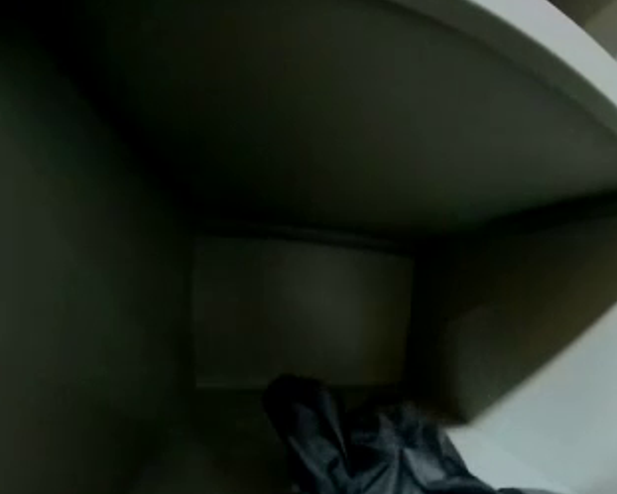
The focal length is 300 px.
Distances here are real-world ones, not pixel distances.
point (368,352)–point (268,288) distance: 6 inches
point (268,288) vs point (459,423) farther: point (268,288)
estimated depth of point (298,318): 15 inches
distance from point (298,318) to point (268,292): 2 inches
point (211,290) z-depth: 15 inches
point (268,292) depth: 15 inches
